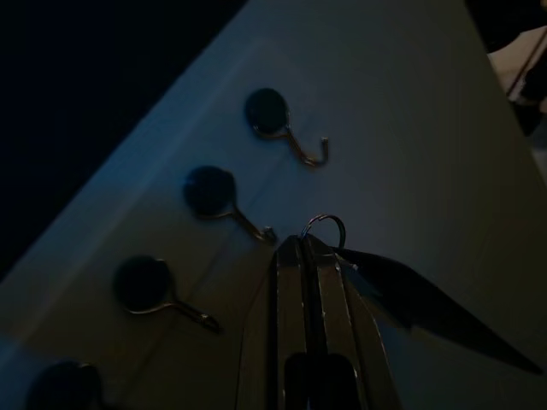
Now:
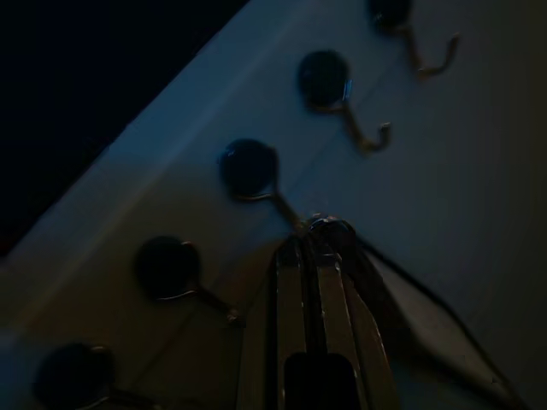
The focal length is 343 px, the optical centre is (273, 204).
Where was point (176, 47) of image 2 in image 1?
[84, 159]
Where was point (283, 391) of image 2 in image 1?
on the gripper
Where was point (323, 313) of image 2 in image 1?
on the gripper
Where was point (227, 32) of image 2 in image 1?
[134, 140]
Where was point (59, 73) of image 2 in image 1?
out of view
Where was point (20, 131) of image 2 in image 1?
out of view
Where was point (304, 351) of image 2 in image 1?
on the gripper
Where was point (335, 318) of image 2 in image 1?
on the gripper
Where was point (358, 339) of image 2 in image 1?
on the gripper
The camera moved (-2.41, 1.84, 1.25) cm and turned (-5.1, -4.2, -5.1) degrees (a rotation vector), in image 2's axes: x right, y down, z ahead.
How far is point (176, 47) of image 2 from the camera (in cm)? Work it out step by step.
Same point in image 1: (84, 159)
Lens distortion: small
Corrected for the turn = (84, 159) rotated by (5.1, 4.2, 5.1) degrees = (119, 114)
Disparity in y = 114 − 47 = 67 px
Pixels from centre = 114 − 204 = -90 px
Depth = (focal length × move down − pixels from centre × move ahead) ÷ disparity = (343 × 1.84 − (-90) × 1.25) ÷ 67 = (631.12 − (-112.5)) ÷ 67 = 743.62 ÷ 67 = 11.1 cm
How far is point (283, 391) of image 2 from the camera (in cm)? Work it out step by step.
Same point in image 1: it moves with the camera, so can't triangulate
Depth by eye ≈ 6.3 cm
